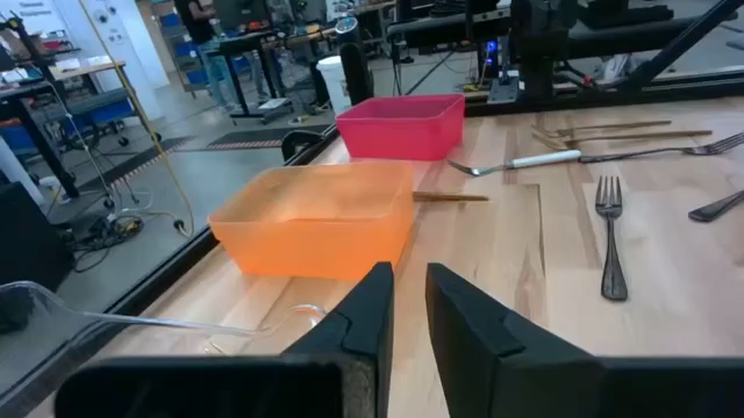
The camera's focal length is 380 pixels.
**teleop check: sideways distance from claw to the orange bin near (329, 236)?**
5.0 centimetres to the left

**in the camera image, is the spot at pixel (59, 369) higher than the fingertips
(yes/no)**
No

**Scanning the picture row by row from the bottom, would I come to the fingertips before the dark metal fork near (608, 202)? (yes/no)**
Yes

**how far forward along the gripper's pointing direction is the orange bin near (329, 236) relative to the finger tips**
Approximately 20.2 centimetres

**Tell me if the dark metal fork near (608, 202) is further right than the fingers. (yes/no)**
Yes

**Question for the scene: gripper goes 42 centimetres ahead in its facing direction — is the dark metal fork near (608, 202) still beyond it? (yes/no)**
No

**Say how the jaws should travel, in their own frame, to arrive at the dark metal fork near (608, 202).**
22.5 centimetres to the right, 6.5 centimetres down and 26.4 centimetres forward

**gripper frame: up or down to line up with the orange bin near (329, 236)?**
Down

